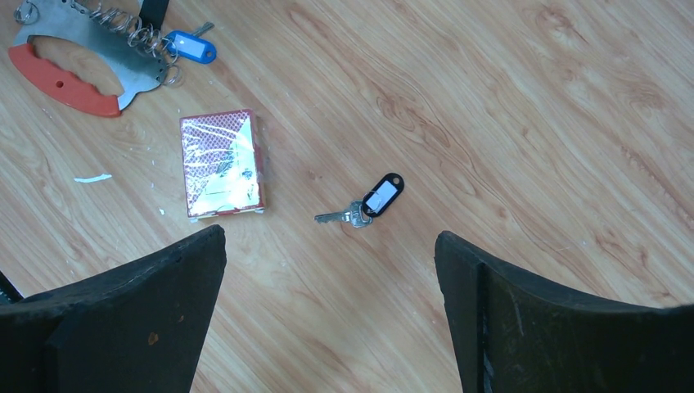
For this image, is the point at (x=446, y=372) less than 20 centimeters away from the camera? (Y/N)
N.

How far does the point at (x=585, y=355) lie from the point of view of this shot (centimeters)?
5.6 centimeters.

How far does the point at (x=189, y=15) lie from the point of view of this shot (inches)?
13.5 inches.

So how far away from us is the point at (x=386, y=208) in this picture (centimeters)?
32.8 centimeters.

